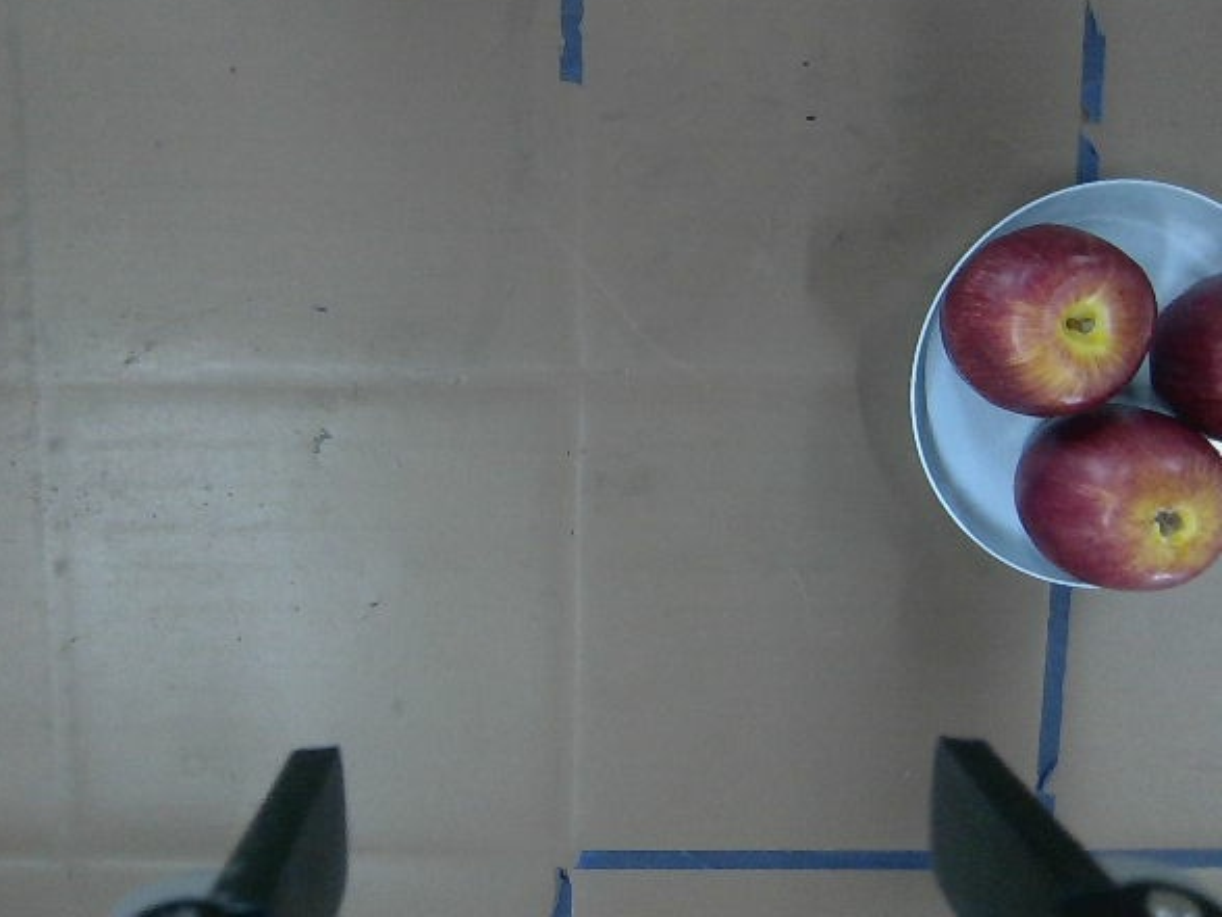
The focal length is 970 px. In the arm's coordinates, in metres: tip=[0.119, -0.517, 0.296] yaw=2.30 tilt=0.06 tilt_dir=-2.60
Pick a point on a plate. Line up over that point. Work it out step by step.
Plate: pixel (1164, 225)
Going straight down, the gripper lands at: (586, 515)
Error right in the picture ≈ 0.263 m
Error up in the picture ≈ 0.128 m
Picture right, in the arm's axes = (cos(yaw), sin(yaw)) = (cos(2.30), sin(2.30)) = (-0.666, 0.746)
Picture up, in the arm's axes = (-sin(yaw), cos(yaw)) = (-0.746, -0.666)
Move = error right · picture right + error up · picture up = 0.263 · (-0.666, 0.746) + 0.128 · (-0.746, -0.666) = (-0.271, 0.111) m
New position = tip + move = (0.119, -0.517) + (-0.271, 0.111) = (-0.152, -0.406) m
Distance to move = √((-0.271)² + 0.111²) = 0.293 m
Lined up before the move (within 0.02 m)? 0.293 ≥ 0.02, so no
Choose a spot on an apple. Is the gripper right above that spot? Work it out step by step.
Apple: pixel (1048, 312)
Going straight down, the gripper lands at: (586, 515)
Error right in the picture ≈ 0.180 m
Error up in the picture ≈ 0.087 m
Picture right, in the arm's axes = (cos(yaw), sin(yaw)) = (cos(2.30), sin(2.30)) = (-0.666, 0.746)
Picture up, in the arm's axes = (-sin(yaw), cos(yaw)) = (-0.746, -0.666)
Move = error right · picture right + error up · picture up = 0.180 · (-0.666, 0.746) + 0.087 · (-0.746, -0.666) = (-0.185, 0.076) m
New position = tip + move = (0.119, -0.517) + (-0.185, 0.076) = (-0.066, -0.441) m
Distance to move = √((-0.185)² + 0.076²) = 0.200 m
Lined up (within 0.02 m)? 0.200 ≥ 0.02, so no
